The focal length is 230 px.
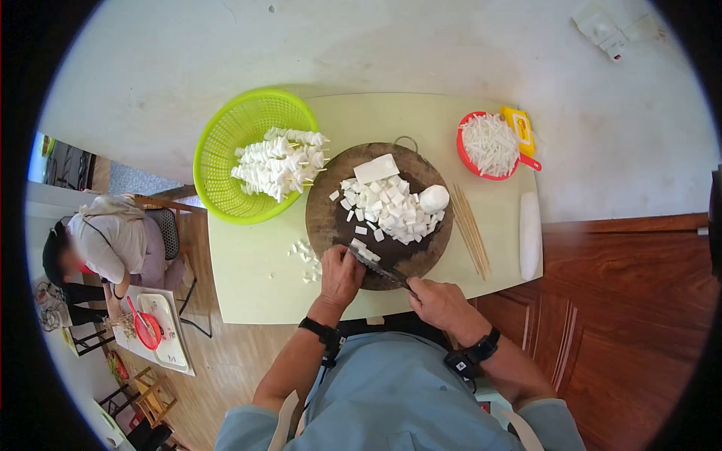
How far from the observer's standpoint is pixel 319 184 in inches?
19.53

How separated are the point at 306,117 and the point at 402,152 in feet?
0.77

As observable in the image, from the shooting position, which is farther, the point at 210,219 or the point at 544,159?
the point at 544,159

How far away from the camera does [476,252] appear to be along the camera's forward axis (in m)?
0.57

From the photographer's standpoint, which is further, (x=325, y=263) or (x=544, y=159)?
(x=544, y=159)

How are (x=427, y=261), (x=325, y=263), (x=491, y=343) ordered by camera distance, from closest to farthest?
(x=491, y=343) < (x=325, y=263) < (x=427, y=261)

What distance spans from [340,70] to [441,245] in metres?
0.47

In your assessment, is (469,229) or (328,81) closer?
(328,81)

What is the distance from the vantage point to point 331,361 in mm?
403

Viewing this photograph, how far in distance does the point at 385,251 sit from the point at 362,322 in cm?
60.0

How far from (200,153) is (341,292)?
0.46 m

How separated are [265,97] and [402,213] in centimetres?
42.1

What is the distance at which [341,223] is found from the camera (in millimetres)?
495

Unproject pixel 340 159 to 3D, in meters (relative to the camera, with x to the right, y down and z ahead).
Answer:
(-0.081, -0.142, 0.504)

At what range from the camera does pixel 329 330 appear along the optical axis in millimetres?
395

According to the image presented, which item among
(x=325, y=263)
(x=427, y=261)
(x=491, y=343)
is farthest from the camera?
(x=427, y=261)

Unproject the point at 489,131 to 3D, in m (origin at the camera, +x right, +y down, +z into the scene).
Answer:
(0.263, -0.215, 0.467)

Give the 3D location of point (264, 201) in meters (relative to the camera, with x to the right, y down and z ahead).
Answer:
(-0.271, -0.051, 0.510)

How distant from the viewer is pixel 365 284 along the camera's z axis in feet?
1.62

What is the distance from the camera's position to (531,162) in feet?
1.71

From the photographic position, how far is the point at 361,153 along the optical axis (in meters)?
0.51

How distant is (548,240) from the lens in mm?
579

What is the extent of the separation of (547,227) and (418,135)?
48.6cm
